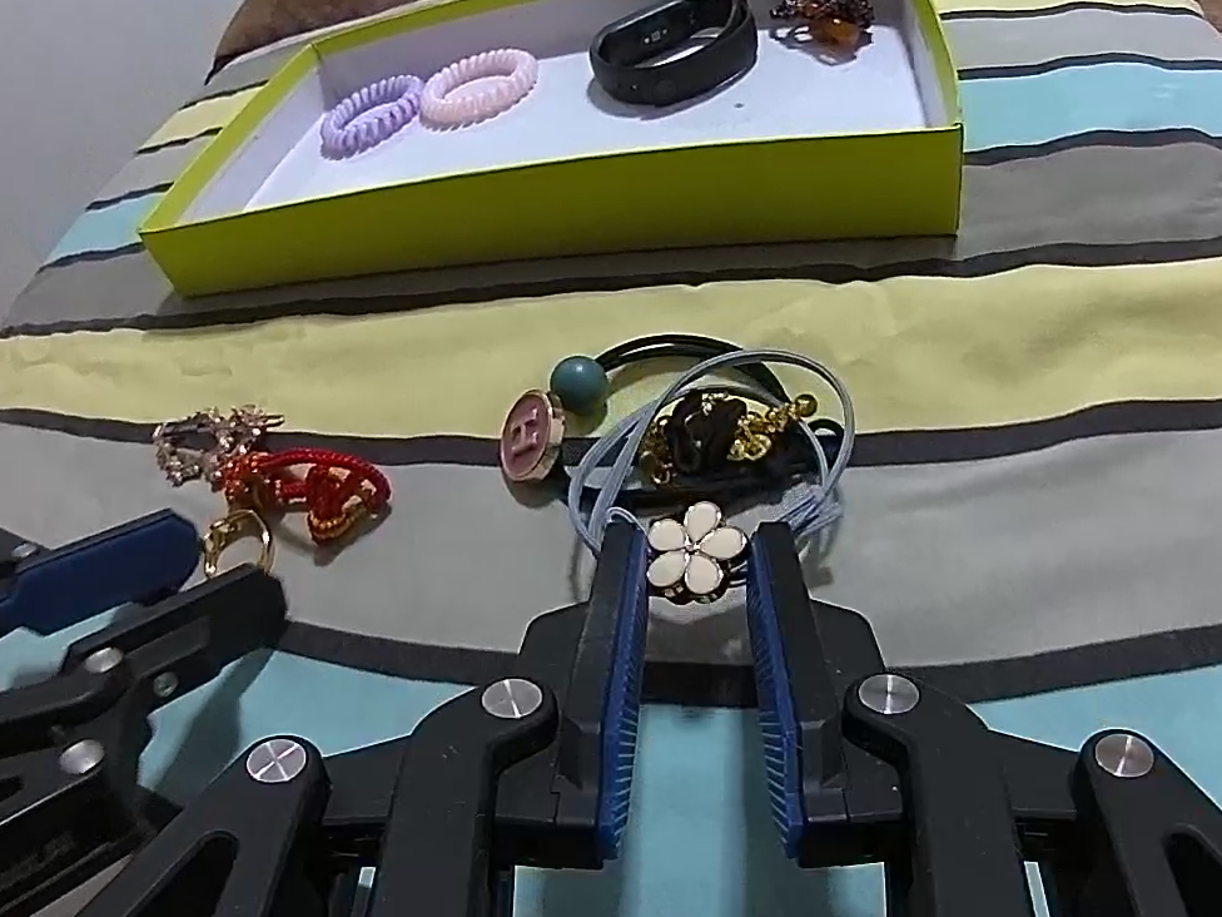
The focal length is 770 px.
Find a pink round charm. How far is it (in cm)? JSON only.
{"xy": [531, 439], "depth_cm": 16.2}
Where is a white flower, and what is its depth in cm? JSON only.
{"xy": [691, 551], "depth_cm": 12.6}
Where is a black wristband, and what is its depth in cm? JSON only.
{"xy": [629, 48], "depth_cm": 27.9}
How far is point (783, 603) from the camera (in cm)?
9.7
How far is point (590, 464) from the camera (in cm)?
15.0
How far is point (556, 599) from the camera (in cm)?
14.4
